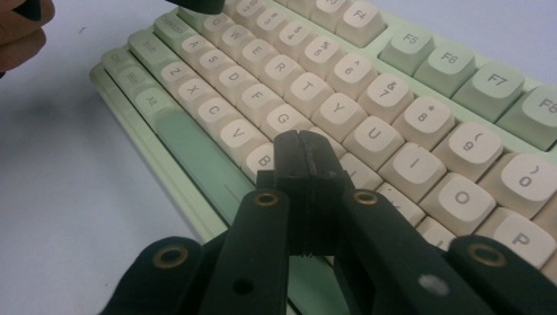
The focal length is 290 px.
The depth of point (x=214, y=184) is 117 mm.
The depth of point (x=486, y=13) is 179 mm.
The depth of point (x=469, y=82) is 111 mm.
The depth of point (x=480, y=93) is 108 mm.
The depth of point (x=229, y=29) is 158 mm.
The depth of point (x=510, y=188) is 93 mm.
